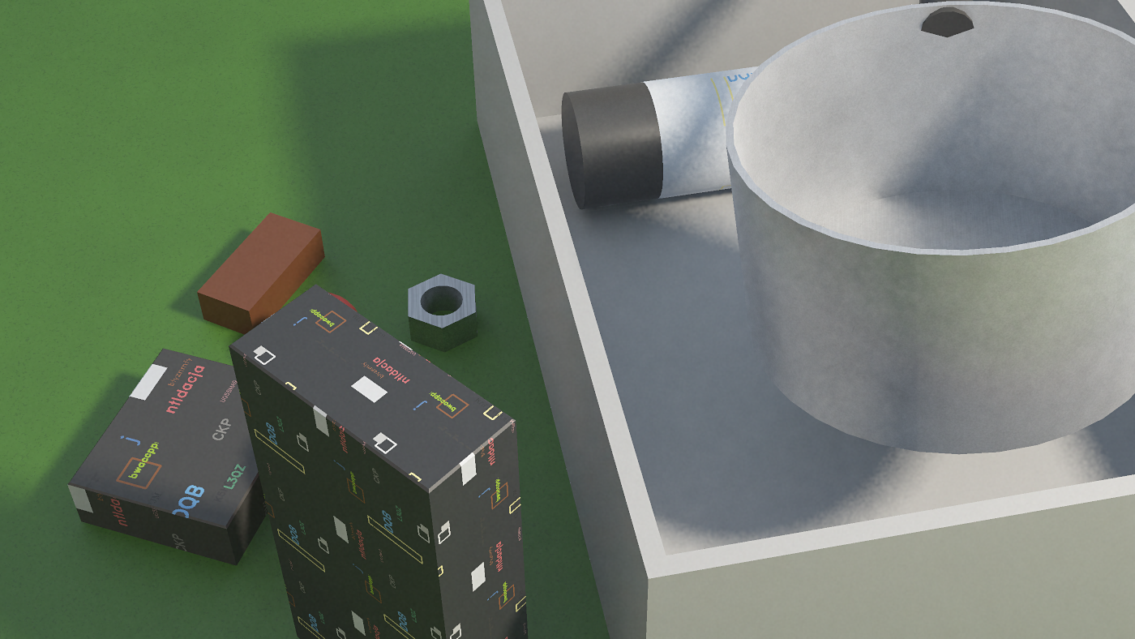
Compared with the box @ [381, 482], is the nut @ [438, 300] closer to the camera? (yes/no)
no
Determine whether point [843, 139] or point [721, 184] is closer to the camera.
point [843, 139]
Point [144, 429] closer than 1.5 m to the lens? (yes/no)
yes
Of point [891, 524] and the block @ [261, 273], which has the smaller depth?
point [891, 524]
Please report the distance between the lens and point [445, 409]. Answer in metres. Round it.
0.52 m
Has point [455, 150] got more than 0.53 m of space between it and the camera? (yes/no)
yes
